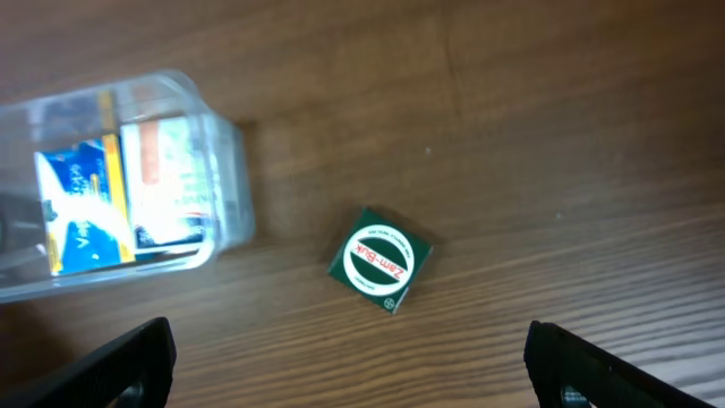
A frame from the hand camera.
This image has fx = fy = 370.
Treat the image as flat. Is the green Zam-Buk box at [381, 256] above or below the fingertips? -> In the image, the green Zam-Buk box at [381, 256] is above the fingertips.
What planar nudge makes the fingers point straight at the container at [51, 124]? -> 24.7 centimetres to the left and 0.8 centimetres up.
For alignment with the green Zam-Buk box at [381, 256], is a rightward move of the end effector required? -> Yes.
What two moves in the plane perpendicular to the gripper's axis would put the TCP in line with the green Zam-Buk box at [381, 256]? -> Shift 1.6 centimetres to the right and 8.9 centimetres down.
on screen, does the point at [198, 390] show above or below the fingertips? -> In the camera image, the point at [198, 390] is below the fingertips.
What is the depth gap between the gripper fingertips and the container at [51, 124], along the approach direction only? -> Close to 21.7 centimetres.
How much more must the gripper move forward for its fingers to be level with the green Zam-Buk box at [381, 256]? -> 17.6 centimetres ahead.
